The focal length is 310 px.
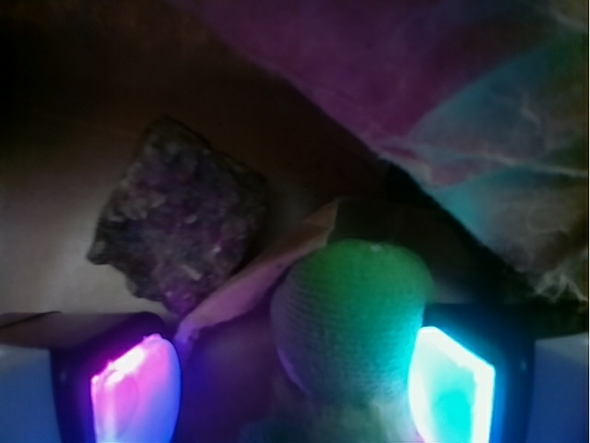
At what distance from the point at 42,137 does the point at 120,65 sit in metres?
0.025

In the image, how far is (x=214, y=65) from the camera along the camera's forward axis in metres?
0.073

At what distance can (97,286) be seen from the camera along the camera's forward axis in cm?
6.8

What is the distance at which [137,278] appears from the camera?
5.9cm

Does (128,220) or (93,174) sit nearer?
(128,220)

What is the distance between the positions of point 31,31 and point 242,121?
0.188ft

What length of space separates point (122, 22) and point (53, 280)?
6.3 cm

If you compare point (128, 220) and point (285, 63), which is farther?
point (285, 63)

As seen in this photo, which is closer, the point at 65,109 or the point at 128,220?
the point at 128,220

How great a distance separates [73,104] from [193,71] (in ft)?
0.100

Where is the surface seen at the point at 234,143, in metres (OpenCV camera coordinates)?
(-0.011, -0.020, 0.075)

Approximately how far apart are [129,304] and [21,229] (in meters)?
0.031

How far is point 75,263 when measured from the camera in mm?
67

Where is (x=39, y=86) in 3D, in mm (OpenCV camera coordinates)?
(-60, -35, 69)

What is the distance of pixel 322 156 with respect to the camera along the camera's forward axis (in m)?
0.078

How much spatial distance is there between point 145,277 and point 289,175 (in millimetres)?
40

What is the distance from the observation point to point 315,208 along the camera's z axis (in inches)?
3.01

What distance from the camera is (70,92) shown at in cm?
7.0

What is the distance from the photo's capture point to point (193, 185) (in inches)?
1.94

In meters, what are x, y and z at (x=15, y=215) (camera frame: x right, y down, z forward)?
(-0.062, -0.002, 0.066)

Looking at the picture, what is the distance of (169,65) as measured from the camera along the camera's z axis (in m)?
0.072
